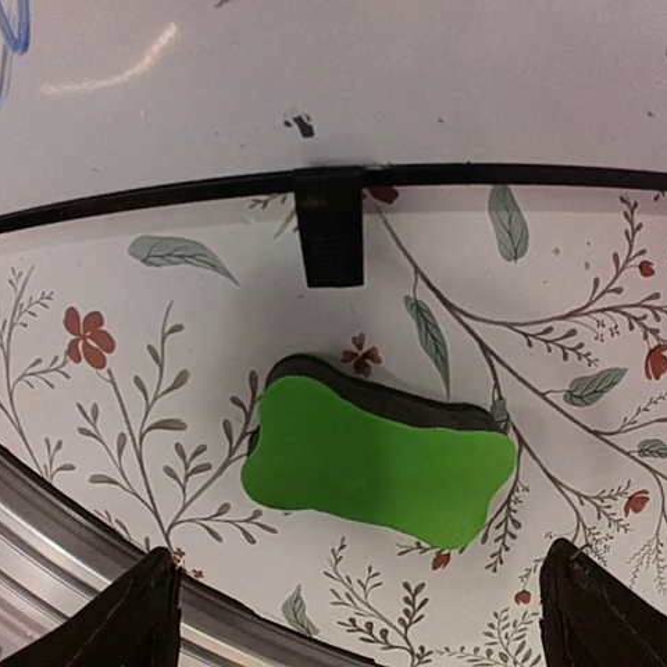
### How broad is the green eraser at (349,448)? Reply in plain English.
Approximately 1.5 in.

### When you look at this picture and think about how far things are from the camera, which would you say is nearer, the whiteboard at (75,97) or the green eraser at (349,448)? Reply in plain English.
The nearer one is the whiteboard.

